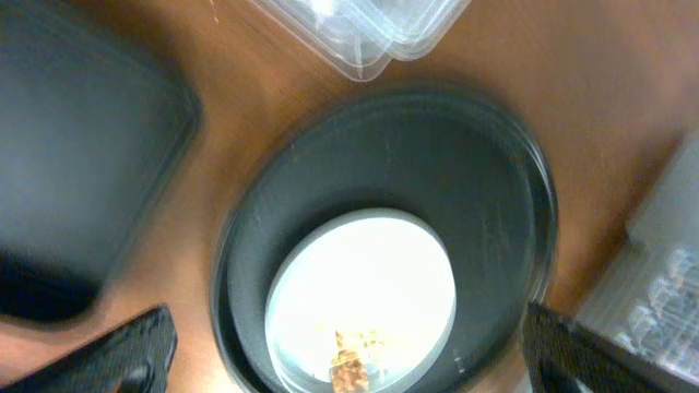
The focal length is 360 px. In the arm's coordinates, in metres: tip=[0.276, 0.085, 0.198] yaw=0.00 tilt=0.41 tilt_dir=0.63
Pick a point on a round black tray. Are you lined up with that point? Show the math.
Round black tray: at (421, 152)
Going straight down, the gripper lands at: (264, 185)
Gap right in the picture ≈ 0.143 m
Gap up in the picture ≈ 0.023 m
Picture right, in the arm's axes = (cos(yaw), sin(yaw)) = (cos(0.00), sin(0.00)) = (1.000, 0.000)
Picture up, in the arm's axes = (-sin(yaw), cos(yaw)) = (0.000, 1.000)
Move = gap right * picture right + gap up * picture up = 0.143 * (1.000, 0.000) + 0.023 * (0.000, 1.000) = (0.143, 0.023) m
Target = tip + move = (0.276, 0.085) + (0.143, 0.023) = (0.419, 0.108) m
Length of the move = sqrt(0.143^2 + 0.023^2) = 0.145 m
Lined up (within 0.02 m)? 0.145 >= 0.02, so no
